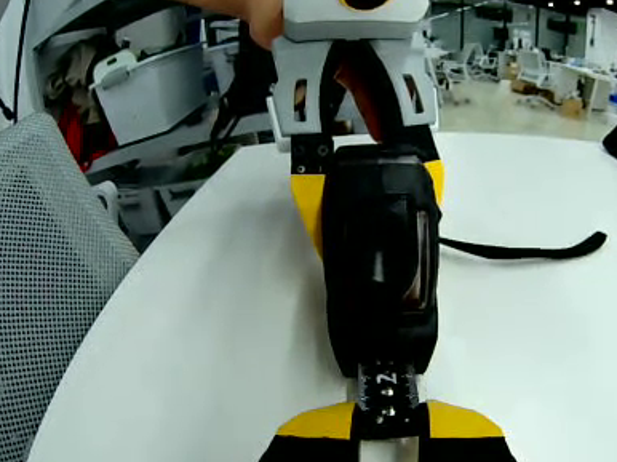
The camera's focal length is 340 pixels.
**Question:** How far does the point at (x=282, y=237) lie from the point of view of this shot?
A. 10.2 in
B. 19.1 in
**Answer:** A

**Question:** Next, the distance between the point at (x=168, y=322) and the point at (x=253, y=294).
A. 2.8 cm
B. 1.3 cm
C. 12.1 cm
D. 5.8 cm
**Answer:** D

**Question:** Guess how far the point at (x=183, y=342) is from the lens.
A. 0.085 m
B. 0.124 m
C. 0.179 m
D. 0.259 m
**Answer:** C

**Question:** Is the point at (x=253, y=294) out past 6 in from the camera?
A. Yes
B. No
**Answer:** A

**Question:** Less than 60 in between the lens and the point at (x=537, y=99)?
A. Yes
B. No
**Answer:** B

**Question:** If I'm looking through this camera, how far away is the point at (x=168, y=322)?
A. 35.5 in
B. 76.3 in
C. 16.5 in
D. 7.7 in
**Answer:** D

